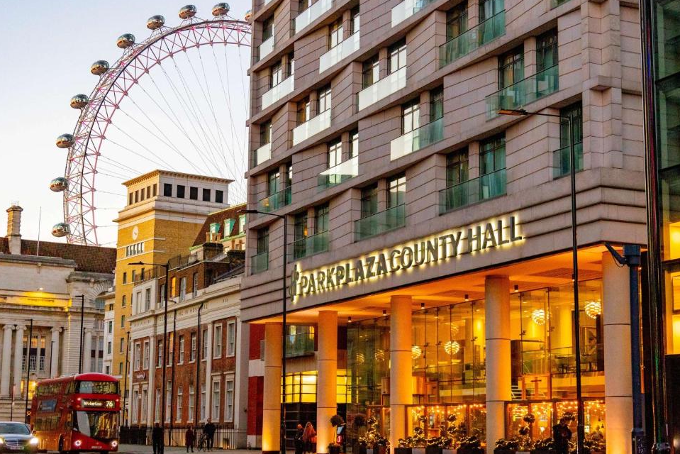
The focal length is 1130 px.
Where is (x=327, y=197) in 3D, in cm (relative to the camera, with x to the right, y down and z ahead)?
(-60, -146, 5613)

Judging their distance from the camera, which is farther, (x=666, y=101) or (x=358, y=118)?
(x=358, y=118)

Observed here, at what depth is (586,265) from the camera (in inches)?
1629

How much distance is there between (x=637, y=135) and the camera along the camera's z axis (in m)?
38.2

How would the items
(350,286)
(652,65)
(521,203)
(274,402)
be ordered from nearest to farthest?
1. (652,65)
2. (521,203)
3. (350,286)
4. (274,402)

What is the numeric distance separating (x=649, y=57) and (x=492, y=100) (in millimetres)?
12522

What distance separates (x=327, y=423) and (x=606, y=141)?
2439 cm

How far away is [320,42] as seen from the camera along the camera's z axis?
5886 centimetres

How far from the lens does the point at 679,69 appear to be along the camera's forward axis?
3427 cm

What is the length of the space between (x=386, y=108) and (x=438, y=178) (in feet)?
19.9

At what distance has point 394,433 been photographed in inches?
1947

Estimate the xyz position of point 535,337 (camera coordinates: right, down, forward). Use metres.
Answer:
(8.20, 4.62, 47.28)

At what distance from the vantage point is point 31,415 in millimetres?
71389

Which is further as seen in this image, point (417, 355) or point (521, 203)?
point (417, 355)

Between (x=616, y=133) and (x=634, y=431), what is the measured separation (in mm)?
14368

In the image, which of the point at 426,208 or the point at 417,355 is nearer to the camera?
the point at 426,208

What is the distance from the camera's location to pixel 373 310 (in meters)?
57.3

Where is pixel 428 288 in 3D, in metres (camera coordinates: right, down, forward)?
(3.82, 2.64, 48.63)

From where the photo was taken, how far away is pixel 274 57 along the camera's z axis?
210 feet

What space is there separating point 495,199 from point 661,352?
1221 cm

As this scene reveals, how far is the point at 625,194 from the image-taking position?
37246 mm

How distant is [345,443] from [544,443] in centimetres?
1995

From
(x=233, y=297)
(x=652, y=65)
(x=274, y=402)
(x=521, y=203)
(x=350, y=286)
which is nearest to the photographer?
(x=652, y=65)
